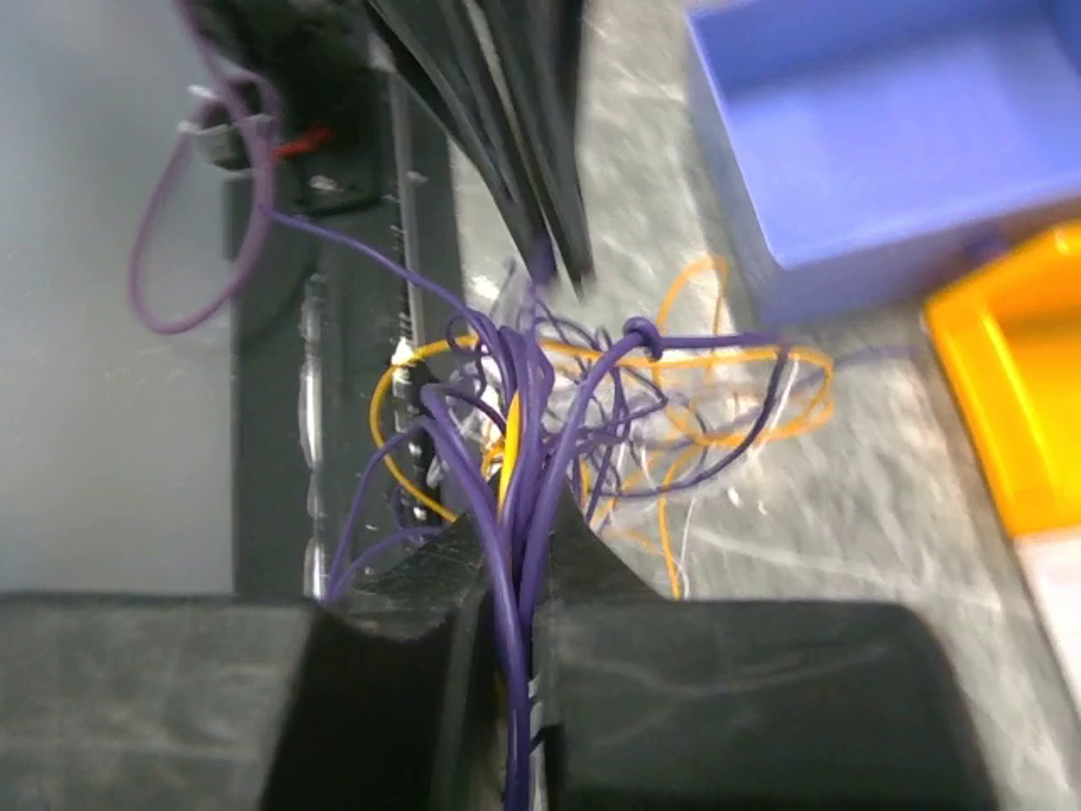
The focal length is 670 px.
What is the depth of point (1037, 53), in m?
0.39
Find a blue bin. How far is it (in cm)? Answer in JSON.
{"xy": [880, 136], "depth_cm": 39.5}
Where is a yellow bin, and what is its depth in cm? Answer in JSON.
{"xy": [1031, 316], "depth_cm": 34.4}
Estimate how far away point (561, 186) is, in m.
0.12
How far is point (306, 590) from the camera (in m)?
0.37
